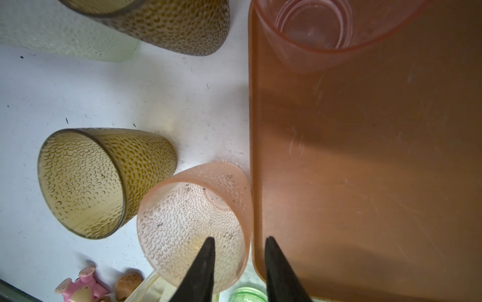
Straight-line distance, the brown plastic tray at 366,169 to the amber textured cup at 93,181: 23.8 cm.
